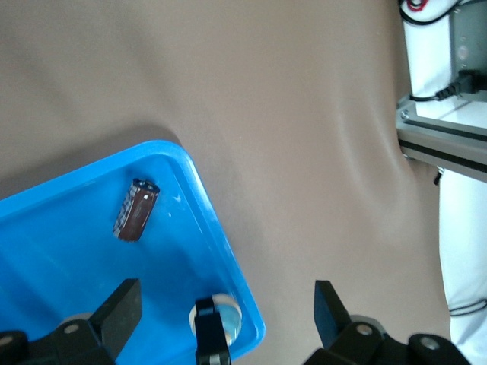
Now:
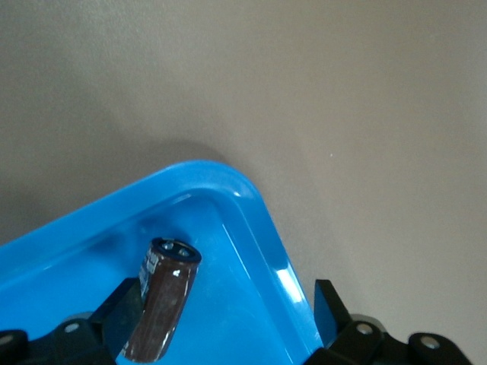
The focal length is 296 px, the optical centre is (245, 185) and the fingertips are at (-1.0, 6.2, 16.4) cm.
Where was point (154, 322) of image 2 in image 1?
[133, 221]
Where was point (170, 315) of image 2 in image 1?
[142, 219]
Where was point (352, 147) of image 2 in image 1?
[254, 133]
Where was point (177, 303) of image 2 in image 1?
[146, 213]
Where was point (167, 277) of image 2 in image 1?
[140, 199]
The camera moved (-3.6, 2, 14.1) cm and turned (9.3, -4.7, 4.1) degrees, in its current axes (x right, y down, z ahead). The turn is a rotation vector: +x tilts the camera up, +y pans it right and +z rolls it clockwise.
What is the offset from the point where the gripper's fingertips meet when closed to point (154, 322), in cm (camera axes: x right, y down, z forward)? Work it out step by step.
Match in image 1: (133, 221)
Lens distortion: small
With the camera's turn undone = (133, 221) rotated by (-9.3, 4.7, -4.1) degrees = (161, 277)
Parallax in y = 277 - 322 = -45 px
Pixels from centre = 277 - 185 = 92 px
Depth = (focal length · move down - pixels from centre · move ahead) / parallax = (296 · 2 - 92 · 14.1) / (-45) = (592 - 1297.2) / (-45) = -705.2 / (-45) = 15.7 cm
Right of the camera = (x - centre x) · depth / focal length = (154 - 245) · 15.7 / 296 = -4.8 cm
Down from the camera = (y - centre y) · depth / focal length = (322 - 185) · 15.7 / 296 = 7.3 cm
Offset = (right, down, depth) - fingertips = (-4.8, 7.3, 15.7) - (-1.0, 6.2, 16.4) = (-3.8, 1.1, -0.7) cm
Between the fingers? maybe
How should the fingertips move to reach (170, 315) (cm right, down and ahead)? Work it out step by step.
Match in image 1: (142, 219)
Lens distortion: small
With the camera's turn undone = (142, 219) rotated by (-9.3, 4.7, -4.1) degrees = (170, 274)
Parallax in y = 274 - 315 = -41 px
Pixels from centre = 274 - 185 = 89 px
Depth = (focal length · move down - pixels from centre · move ahead) / parallax = (296 · 2 - 89 · 14.1) / (-41) = (592 - 1254.9) / (-41) = -662.9 / (-41) = 16.2 cm
Right of the camera = (x - centre x) · depth / focal length = (170 - 245) · 16.2 / 296 = -4.1 cm
Down from the camera = (y - centre y) · depth / focal length = (315 - 185) · 16.2 / 296 = 7.1 cm
Offset = (right, down, depth) - fingertips = (-4.1, 7.1, 16.2) - (-1.0, 6.2, 16.4) = (-3.1, 0.9, -0.2) cm
Between the fingers? maybe
